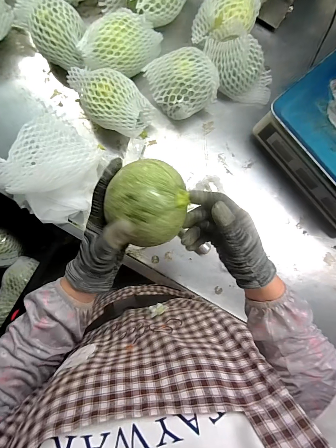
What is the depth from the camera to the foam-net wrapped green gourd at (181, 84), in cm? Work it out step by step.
Opposite edges: (153, 98), (215, 66)
Real size parallel to the image plane ≈ 14.5 cm
Apparent size = √((215 − 153)² + (98 − 66)²) = 70 px
Focal length ≈ 250 px
Distance from the camera = focal length × real size ÷ apparent size = 250 × 14.5 ÷ 70 = 51.8 cm
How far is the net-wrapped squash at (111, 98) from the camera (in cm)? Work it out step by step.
Opposite edges: (71, 67), (139, 135)
Real size parallel to the image plane ≈ 19.4 cm
Apparent size = √((139 − 71)² + (135 − 67)²) = 96 px
Distance from the camera = focal length × real size ÷ apparent size = 250 × 19.4 ÷ 96 = 50.5 cm
